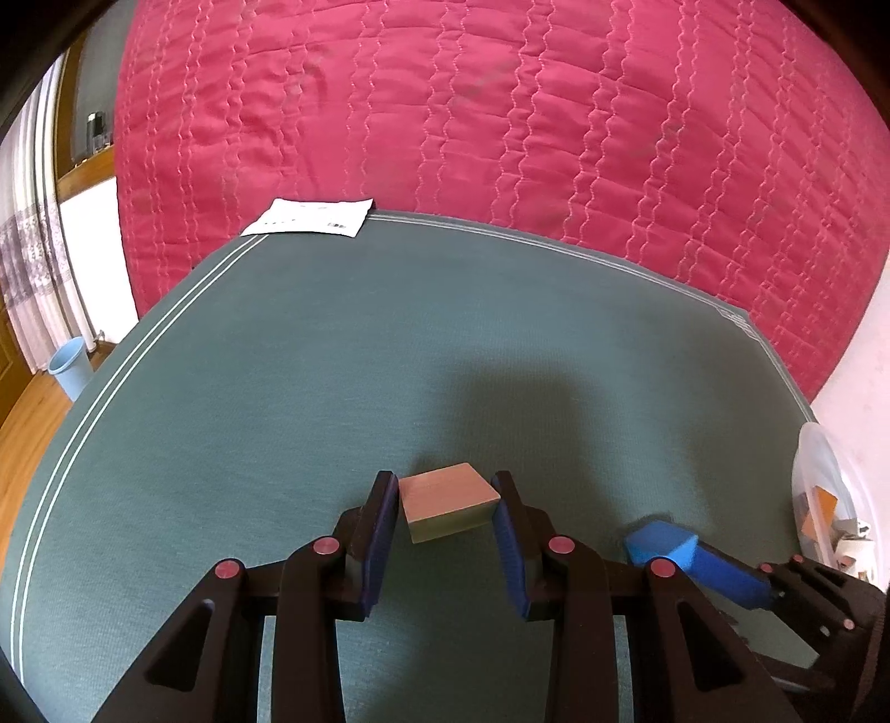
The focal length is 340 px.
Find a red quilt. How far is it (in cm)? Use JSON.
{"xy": [501, 110], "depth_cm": 30.9}
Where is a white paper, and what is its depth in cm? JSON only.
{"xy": [311, 218], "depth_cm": 35.2}
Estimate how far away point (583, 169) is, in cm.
34.9
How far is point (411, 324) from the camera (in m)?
0.241
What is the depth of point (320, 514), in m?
0.139
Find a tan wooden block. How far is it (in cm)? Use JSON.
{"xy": [447, 500], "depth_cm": 11.2}
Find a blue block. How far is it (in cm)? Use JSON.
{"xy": [660, 544], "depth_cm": 12.5}
